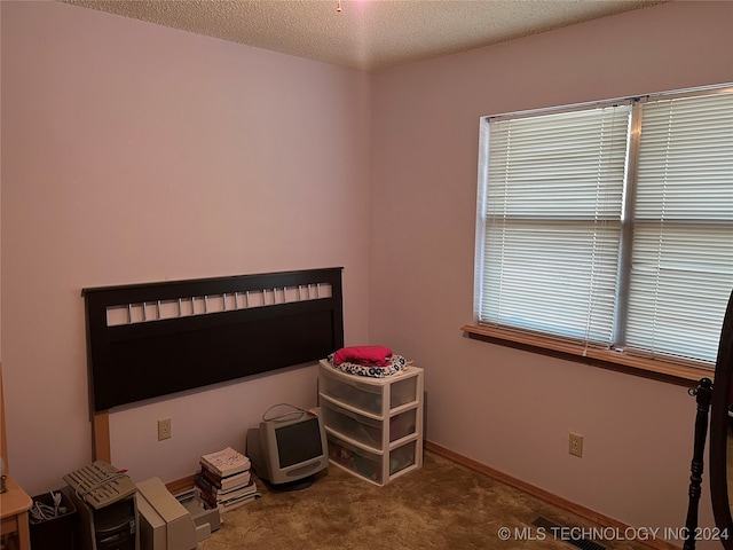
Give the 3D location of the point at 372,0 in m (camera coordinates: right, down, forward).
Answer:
(0.03, -1.14, 2.23)

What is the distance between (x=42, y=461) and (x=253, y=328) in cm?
116

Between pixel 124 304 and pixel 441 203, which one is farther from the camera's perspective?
pixel 441 203

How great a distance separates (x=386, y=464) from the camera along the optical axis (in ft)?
9.53

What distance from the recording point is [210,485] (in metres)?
2.70

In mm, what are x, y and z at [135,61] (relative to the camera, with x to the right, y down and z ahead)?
(-1083, -1003, 2516)

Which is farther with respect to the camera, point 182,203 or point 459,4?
point 182,203

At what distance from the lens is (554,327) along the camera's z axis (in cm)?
276

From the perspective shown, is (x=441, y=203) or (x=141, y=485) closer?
(x=141, y=485)

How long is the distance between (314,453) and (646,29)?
256cm

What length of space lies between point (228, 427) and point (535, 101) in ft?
7.88

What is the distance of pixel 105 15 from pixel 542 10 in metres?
1.94

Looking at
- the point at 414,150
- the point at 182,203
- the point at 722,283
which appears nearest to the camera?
the point at 722,283

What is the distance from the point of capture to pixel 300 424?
290 cm

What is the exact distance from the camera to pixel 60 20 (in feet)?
7.52

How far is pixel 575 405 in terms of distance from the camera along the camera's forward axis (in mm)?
2652

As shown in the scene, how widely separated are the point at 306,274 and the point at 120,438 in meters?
1.32

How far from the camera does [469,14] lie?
2.39 metres

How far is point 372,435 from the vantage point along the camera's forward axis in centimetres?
296

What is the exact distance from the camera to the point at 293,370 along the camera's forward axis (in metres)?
3.30

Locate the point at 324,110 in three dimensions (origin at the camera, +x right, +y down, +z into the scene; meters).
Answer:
(-0.25, -1.00, 3.27)

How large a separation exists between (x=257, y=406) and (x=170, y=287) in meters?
0.91

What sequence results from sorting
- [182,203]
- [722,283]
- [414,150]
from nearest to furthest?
[722,283], [182,203], [414,150]
